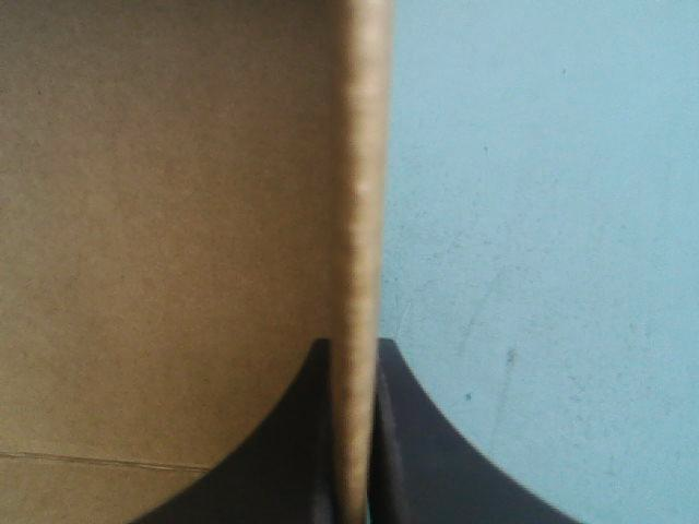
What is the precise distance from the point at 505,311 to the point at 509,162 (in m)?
0.11

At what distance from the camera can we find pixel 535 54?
41.4 cm

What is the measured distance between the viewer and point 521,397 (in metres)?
0.34

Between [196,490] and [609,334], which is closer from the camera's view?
[196,490]

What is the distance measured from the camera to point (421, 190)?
0.38 metres

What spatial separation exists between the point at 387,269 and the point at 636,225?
17.5 cm

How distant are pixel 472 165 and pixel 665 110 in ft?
0.49

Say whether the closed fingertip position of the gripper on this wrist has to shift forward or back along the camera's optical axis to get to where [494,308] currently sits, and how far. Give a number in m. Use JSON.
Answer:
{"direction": "forward", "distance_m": 0.238}

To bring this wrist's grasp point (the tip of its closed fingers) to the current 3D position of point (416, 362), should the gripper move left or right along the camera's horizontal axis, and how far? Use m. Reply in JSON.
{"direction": "right", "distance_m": 0.043}

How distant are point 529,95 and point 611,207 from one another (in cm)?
10.1

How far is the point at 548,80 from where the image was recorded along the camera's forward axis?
16.07 inches

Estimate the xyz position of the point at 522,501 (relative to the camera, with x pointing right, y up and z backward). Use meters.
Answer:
(0.021, -0.032, -0.065)

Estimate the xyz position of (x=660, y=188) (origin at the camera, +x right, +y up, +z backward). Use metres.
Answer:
(0.220, 0.034, -0.384)

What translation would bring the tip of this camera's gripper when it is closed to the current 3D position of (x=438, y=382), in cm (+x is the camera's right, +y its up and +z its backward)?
(5.7, -6.2, -22.4)

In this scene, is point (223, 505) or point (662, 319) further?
point (662, 319)

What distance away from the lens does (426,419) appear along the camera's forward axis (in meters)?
0.09

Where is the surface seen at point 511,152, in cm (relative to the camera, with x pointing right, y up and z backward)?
(11.8, 6.1, -39.2)

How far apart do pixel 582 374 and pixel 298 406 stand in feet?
1.01

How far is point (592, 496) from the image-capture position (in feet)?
1.07

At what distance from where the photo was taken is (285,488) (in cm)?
6.6

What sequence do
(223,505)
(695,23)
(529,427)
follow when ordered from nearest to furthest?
(223,505) → (529,427) → (695,23)

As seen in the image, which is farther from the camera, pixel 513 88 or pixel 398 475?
pixel 513 88

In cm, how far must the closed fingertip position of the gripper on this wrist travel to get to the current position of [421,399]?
3.3

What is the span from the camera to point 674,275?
0.37 m

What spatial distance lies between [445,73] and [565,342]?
8.32 inches

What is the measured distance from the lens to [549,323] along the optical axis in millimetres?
357

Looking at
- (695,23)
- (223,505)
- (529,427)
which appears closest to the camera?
(223,505)
